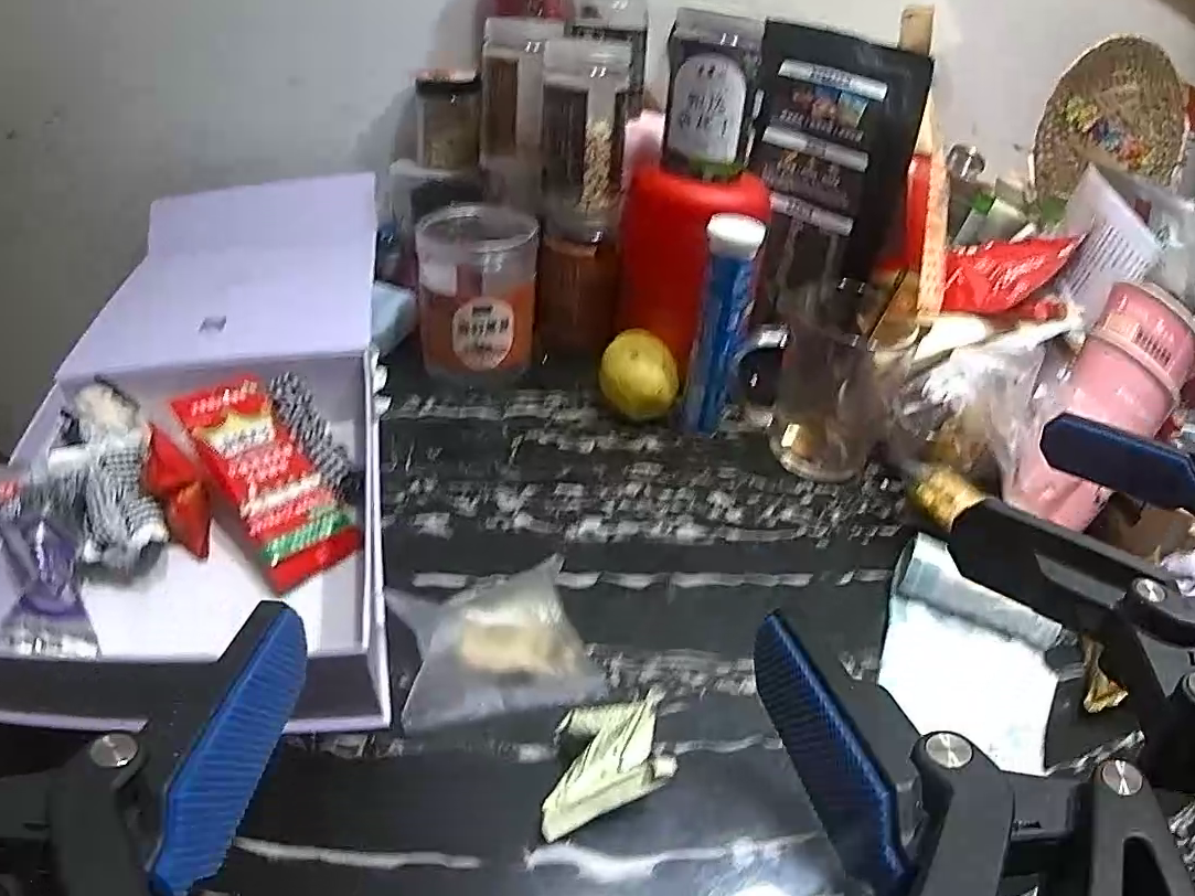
- Taking depth into account, what's the distance between the red bottle at (690, 264) and the red packet at (263, 476), in metres? Format: JSON
- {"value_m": 0.294}
- Taking depth into account, what's the distance between the crumpled green wrapper at (607, 763) and the blue tube at (723, 327), in metres? Format: JSON
- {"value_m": 0.265}
- Taking depth into account, what's the distance between the black marbled counter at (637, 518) and the white box at (153, 686), in metres? Format: JSON
- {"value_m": 0.273}
- Do you know how wide the lemon is, in metres? Format: JSON
- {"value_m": 0.053}
- Would you say the red packet or the red bottle is farther from the camera? Format: JSON
- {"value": "red bottle"}
